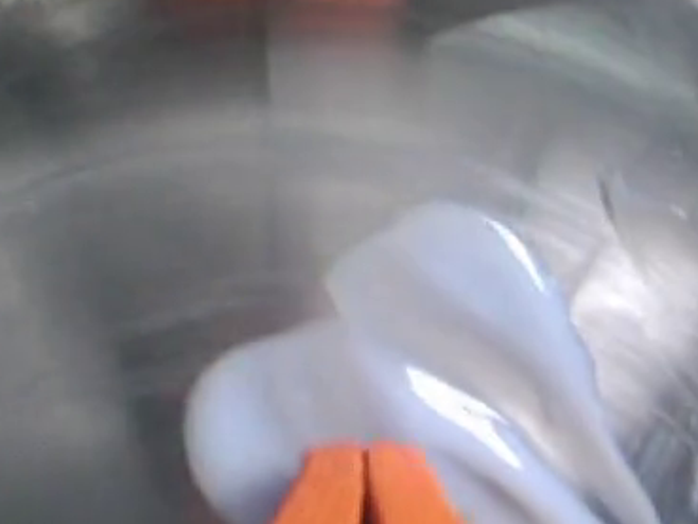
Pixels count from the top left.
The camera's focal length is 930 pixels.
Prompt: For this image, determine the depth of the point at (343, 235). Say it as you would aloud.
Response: twelve centimetres

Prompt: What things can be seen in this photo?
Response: Smooth, glossy whitish pieces with rounded ends, a shiny grey metallic-looking surface, and orange gripper tips.

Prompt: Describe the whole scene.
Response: This is a blurry close-up of glossy, pale bluish-white pieces with rounded ends against a shiny grey surface that looks like metal. Two orange gripper tips poke in from the bottom edge, and bright highlights gleam on the pale pieces. Blurred reddish patches show along the top.

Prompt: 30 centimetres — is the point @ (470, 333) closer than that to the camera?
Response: yes

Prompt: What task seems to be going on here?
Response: Probably reaching for the pale, glossy pieces

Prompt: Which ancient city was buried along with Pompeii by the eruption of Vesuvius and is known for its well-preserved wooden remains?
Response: Herculaneum

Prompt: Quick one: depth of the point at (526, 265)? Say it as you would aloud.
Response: twelve centimetres

